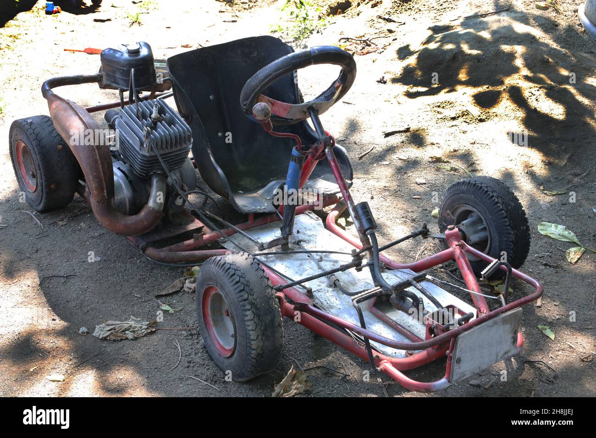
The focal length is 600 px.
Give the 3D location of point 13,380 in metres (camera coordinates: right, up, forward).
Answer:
(-1.43, -0.81, 3.01)

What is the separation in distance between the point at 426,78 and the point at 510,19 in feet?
4.16

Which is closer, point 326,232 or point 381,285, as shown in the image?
point 381,285

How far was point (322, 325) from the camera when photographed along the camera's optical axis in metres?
3.03

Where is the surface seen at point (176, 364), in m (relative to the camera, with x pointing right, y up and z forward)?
(-0.64, -0.77, 3.16)

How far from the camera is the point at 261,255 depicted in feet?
12.2

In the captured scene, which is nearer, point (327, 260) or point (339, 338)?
point (339, 338)

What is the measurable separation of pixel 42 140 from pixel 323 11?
5276 millimetres

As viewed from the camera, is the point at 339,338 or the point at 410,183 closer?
the point at 339,338

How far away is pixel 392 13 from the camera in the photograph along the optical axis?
314 inches

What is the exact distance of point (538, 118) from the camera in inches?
211

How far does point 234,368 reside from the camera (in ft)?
9.68

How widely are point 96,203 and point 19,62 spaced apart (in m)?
4.13

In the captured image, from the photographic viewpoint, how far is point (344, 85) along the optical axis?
3357mm

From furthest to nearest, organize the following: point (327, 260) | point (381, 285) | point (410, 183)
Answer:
point (410, 183) > point (327, 260) > point (381, 285)

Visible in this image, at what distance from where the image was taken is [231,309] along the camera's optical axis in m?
2.85

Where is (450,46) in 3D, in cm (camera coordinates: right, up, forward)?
(160, 180, 626)

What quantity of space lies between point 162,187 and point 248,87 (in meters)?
0.90

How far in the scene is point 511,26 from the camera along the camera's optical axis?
639cm

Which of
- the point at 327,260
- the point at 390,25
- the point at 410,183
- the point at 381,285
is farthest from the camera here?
the point at 390,25

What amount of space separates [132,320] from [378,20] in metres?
5.78

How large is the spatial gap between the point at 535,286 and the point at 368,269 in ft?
3.37

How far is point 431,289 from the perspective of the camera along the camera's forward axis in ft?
11.3
